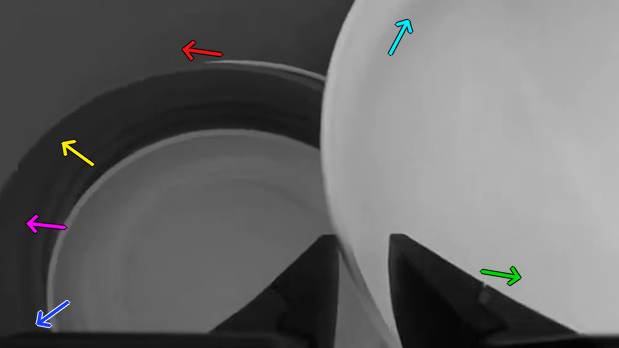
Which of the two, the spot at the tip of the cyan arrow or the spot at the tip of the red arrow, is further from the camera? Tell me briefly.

It's the spot at the tip of the red arrow.

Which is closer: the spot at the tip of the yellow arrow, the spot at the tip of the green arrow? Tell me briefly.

The nearer one is the spot at the tip of the green arrow.

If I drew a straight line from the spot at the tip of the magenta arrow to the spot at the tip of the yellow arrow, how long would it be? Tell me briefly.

Approximately 47 millimetres.

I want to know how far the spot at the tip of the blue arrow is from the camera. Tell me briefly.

220 millimetres from the camera.

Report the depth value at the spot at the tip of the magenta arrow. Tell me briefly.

About 210 millimetres.

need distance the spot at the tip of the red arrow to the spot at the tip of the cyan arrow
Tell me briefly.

About 137 millimetres apart.

